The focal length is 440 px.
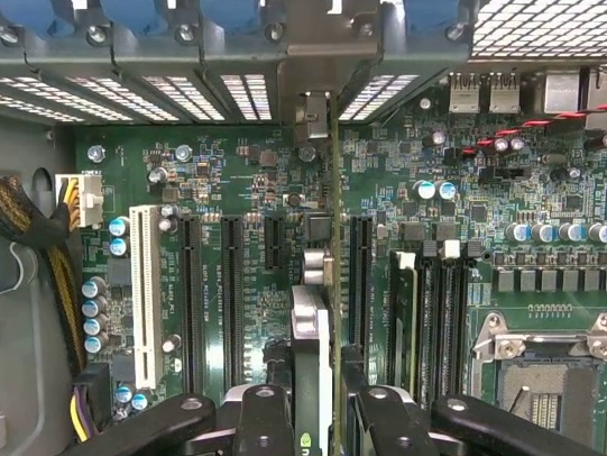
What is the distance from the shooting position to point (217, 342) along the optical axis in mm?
217

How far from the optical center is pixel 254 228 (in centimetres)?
21.3

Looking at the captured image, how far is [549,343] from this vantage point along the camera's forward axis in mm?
222

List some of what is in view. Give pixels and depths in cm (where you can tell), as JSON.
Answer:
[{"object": "gpu", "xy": [312, 338]}, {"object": "green motherboard", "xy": [488, 209], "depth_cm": 21.7}, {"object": "CPU socket", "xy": [545, 373], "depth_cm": 22.3}]

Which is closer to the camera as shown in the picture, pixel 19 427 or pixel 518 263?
pixel 19 427

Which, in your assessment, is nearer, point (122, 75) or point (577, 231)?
point (122, 75)

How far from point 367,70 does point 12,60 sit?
8.4 cm

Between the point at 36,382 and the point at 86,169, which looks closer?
the point at 36,382

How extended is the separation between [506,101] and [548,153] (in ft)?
0.13

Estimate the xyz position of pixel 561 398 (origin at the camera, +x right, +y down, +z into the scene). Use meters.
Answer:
(0.130, 0.086, 0.226)

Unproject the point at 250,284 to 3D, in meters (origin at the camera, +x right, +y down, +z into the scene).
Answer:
(-0.026, 0.028, 0.215)

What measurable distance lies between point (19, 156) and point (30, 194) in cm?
1.7

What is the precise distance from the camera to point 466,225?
0.711 feet

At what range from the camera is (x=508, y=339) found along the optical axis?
8.65 inches

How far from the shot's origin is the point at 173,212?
204 millimetres

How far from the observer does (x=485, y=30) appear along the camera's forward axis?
0.473 feet

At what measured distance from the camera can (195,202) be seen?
210 mm

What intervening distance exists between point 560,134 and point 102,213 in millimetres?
216
